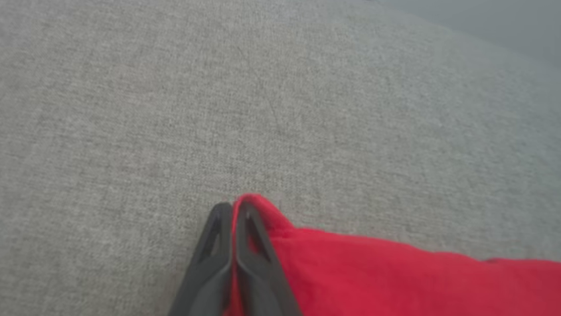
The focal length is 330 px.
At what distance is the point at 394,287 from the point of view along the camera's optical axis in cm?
11.2

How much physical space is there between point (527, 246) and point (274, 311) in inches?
5.47

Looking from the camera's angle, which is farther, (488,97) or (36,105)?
(488,97)

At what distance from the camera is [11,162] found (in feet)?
0.313

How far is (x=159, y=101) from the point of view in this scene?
0.425ft

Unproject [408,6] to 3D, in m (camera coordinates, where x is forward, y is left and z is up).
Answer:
(0.560, -0.201, 0.238)

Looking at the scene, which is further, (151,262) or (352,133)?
(352,133)

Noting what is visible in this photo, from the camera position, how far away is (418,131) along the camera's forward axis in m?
0.173

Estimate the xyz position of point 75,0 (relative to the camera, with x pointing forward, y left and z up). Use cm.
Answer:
(15.2, 9.9, 7.7)

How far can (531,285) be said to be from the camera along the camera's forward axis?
0.129m

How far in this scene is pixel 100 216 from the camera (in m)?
0.095

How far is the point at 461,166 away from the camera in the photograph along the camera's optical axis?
0.549ft

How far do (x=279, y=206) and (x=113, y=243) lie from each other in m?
0.058

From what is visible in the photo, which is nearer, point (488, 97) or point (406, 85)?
point (406, 85)

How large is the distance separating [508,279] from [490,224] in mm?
29

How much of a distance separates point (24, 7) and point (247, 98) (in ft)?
0.362

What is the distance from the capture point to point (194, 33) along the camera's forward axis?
16.3 centimetres

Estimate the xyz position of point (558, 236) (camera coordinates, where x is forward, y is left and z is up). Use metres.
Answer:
(0.161, -0.130, -0.037)

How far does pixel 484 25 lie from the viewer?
0.580 m

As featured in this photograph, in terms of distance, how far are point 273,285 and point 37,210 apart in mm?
76

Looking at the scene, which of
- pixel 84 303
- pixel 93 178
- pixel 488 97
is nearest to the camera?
pixel 84 303

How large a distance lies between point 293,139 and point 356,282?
62mm

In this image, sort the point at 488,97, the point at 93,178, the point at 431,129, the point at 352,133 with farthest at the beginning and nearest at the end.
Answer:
the point at 488,97 → the point at 431,129 → the point at 352,133 → the point at 93,178
